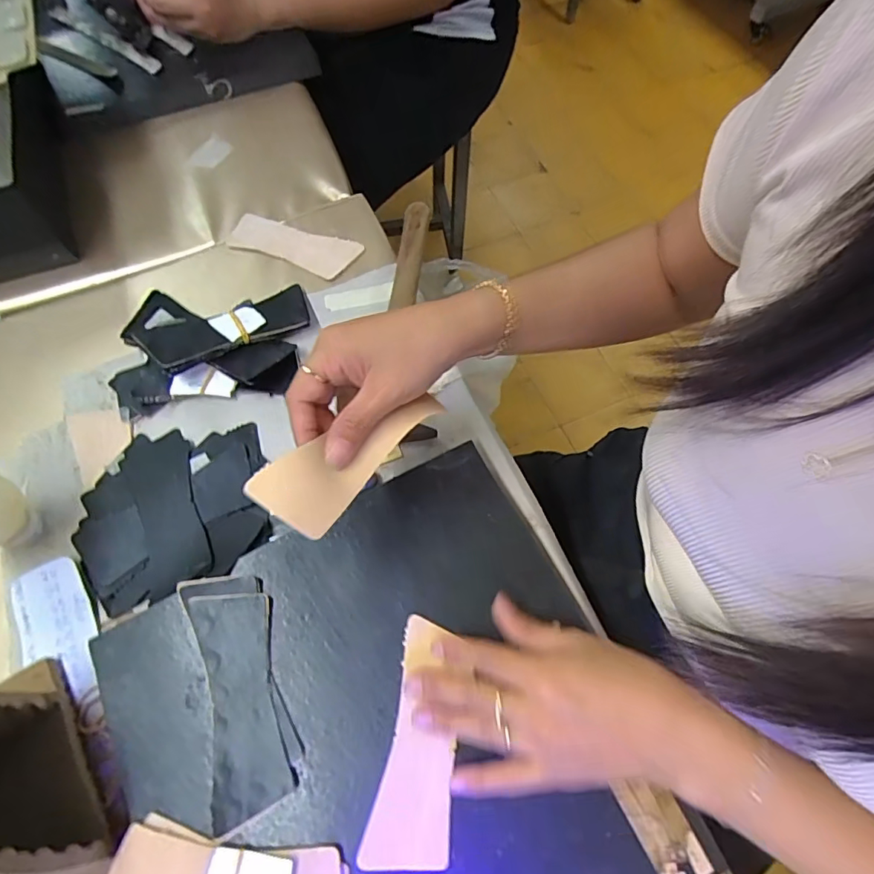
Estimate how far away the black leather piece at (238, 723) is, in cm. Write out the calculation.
Opposite edges: (223, 579), (255, 816)
Physical size ≈ 15.6 cm
Size in the image = √((255 − 223)² + (816 − 579)²) = 239 px
Focal length ≈ 510 px
Distance = focal length × physical size ÷ size in the image = 510 × 15.6 ÷ 239 = 33.3 cm
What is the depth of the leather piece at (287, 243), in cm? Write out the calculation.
Opposite edges: (230, 232), (351, 264)
Physical size ≈ 12.5 cm
Size in the image = √((351 − 230)² + (264 − 232)²) = 125 px
Distance = focal length × physical size ÷ size in the image = 510 × 12.5 ÷ 125 = 51.0 cm
